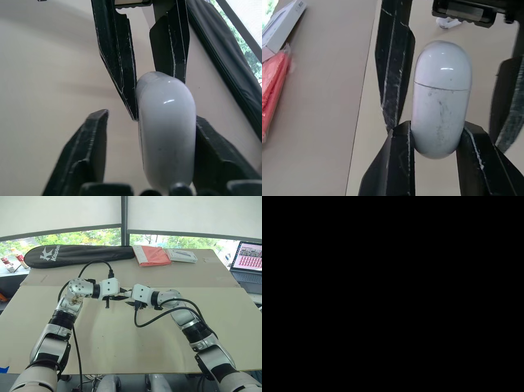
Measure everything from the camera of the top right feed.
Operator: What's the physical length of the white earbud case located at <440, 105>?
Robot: 4.2cm
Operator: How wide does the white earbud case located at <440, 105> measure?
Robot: 1.9cm
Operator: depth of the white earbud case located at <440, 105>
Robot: 7.8cm
